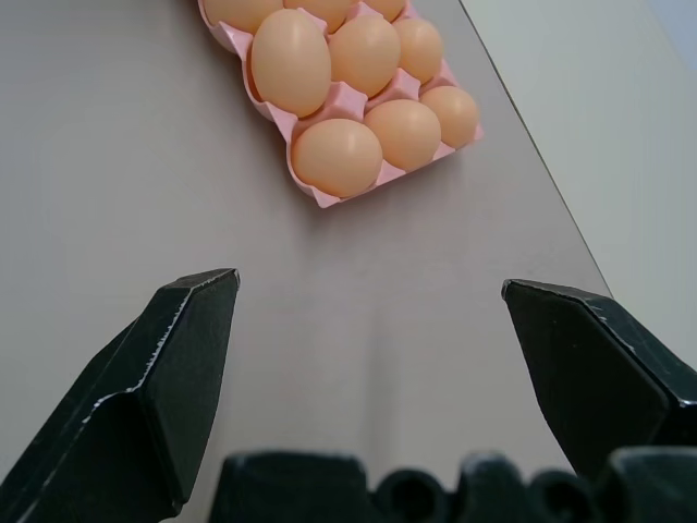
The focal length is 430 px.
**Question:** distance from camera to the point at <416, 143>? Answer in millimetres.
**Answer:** About 228 millimetres.

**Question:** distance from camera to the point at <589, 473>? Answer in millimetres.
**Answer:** About 71 millimetres.

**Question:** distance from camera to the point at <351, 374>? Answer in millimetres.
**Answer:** About 200 millimetres.

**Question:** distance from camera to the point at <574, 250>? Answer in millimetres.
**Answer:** About 317 millimetres.

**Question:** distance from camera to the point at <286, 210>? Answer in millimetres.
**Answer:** About 221 millimetres.

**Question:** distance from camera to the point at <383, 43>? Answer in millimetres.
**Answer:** About 230 millimetres.

